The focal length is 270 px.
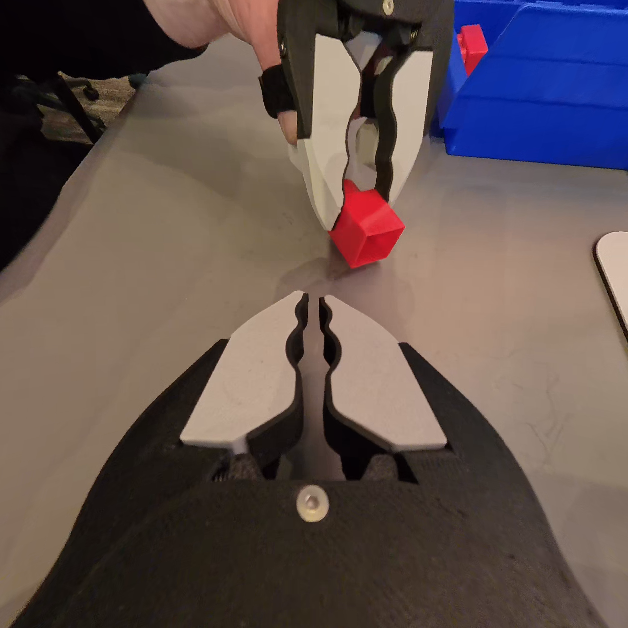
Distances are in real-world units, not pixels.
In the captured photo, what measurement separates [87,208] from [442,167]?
307 millimetres

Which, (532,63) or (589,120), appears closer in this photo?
(532,63)

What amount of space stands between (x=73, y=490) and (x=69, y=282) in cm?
13.1

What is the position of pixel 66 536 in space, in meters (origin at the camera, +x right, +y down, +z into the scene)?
(-0.117, 0.105, 0.129)

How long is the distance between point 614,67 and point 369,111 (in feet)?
0.551

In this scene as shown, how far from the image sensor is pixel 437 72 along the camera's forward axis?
156 mm

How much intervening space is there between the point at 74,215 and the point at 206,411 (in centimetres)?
23.9

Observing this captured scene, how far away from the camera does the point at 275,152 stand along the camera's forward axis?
25.4cm

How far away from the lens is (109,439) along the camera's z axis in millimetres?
147

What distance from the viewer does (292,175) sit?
0.242 m

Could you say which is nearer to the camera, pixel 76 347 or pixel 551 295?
pixel 76 347

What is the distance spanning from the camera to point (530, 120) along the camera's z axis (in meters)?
0.221

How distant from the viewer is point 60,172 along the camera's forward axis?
0.231 metres

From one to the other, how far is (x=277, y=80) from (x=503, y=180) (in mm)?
216

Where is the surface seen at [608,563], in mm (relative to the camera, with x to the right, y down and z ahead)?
(139, 118, 130)

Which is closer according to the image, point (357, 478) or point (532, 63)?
point (357, 478)

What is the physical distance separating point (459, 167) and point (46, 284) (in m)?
0.346

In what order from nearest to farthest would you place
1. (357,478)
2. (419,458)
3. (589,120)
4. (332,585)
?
(332,585) → (419,458) → (357,478) → (589,120)

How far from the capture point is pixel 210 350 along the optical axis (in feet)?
0.298

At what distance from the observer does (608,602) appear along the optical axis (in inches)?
4.90

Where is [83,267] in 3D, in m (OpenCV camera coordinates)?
(-0.164, -0.034, 0.194)

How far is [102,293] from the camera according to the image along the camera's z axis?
0.608 ft

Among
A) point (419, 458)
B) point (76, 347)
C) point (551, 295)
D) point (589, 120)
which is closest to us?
point (419, 458)
